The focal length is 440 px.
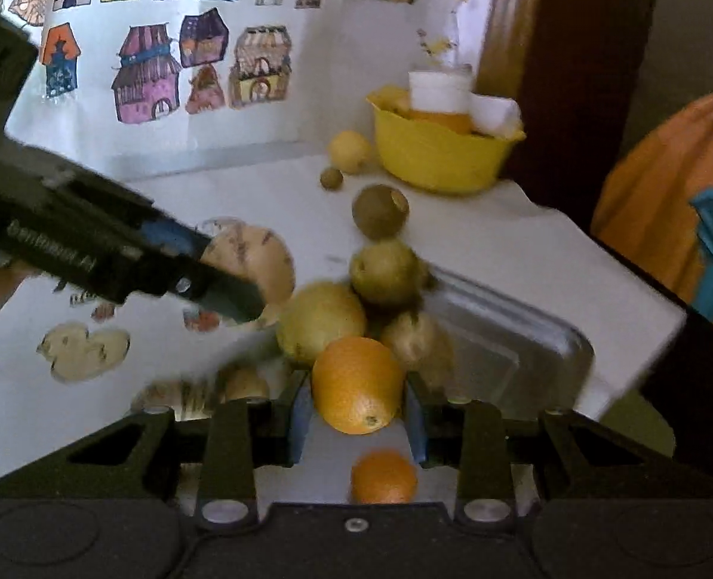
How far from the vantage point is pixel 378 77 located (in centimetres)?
58.5

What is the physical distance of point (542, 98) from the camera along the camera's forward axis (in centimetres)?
59.8

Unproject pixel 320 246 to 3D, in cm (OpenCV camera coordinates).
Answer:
(-3.4, -4.1, 41.9)

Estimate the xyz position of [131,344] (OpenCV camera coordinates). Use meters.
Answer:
(-0.157, 0.039, 0.281)

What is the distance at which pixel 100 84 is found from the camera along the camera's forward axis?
14.95 inches

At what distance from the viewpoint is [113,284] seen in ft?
0.432

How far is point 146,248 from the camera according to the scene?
0.477 ft

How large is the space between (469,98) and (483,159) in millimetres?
84

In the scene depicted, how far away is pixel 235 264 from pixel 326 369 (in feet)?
0.250

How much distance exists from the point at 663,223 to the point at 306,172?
582 mm

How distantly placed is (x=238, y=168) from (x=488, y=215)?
317 millimetres

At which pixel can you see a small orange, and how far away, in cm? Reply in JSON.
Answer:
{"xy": [384, 476], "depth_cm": 20.2}

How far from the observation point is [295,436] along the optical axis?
0.358 feet

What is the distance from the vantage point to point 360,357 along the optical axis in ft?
0.466

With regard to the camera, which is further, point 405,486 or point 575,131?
point 575,131

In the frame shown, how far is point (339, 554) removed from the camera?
0.047 meters

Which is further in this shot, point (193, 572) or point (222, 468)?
point (222, 468)
